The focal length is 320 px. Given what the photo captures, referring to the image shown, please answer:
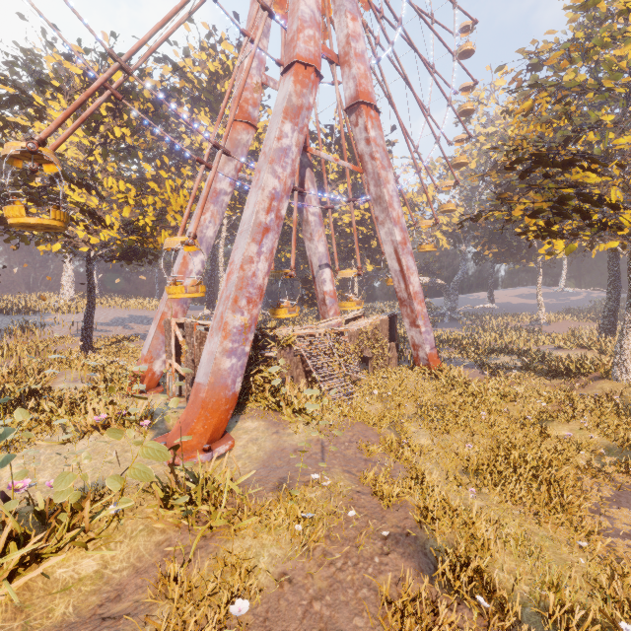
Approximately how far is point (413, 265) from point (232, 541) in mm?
16292

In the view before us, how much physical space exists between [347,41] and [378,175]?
7008mm

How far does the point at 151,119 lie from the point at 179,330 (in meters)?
15.4

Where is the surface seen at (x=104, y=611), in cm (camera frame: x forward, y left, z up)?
(521, 349, -489)

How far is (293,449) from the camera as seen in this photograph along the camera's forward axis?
1050 centimetres

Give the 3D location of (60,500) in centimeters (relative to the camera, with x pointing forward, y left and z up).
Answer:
(567, 458, -332)

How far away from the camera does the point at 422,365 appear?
20.3 m

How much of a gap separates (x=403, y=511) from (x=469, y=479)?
3.09 meters

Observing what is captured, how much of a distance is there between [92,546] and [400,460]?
7.94m

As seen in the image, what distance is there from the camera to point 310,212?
22.6 metres

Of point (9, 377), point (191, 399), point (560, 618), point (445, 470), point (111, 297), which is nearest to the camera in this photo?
point (560, 618)

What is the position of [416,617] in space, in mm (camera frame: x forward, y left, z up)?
(4738, -1518, -4538)

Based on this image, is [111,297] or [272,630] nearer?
[272,630]

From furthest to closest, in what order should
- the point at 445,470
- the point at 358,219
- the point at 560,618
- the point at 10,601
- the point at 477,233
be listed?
1. the point at 477,233
2. the point at 358,219
3. the point at 445,470
4. the point at 10,601
5. the point at 560,618

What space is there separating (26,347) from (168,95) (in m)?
20.8

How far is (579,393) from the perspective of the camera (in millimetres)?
15445

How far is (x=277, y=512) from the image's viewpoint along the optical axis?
6.88 m

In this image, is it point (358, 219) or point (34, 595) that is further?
point (358, 219)

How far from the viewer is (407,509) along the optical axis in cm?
737

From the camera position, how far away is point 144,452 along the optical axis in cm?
586

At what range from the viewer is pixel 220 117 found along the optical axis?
636 inches

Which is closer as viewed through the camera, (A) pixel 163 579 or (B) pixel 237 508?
(A) pixel 163 579

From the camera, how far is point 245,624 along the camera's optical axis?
4535 millimetres
